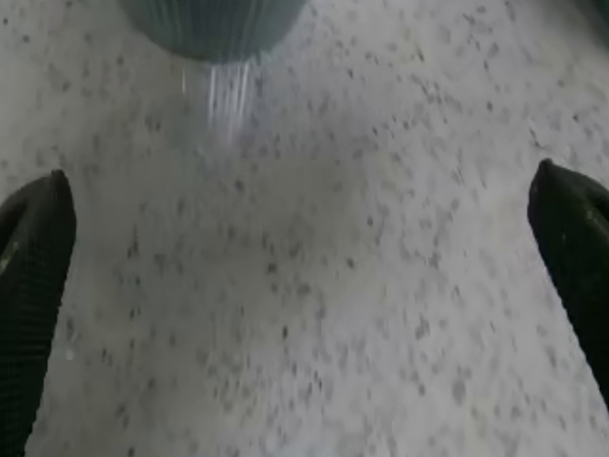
**Question:** What's the distance to point (341, 456) from the camera position?
**Answer:** 0.209 m or so.

**Question:** How far back from the lens is point (271, 259)?
**Answer:** Roughly 0.215 m.

**Question:** In the actual world, point (278, 77) is how far from point (547, 358)?
**Answer:** Straight line: 0.139 m.

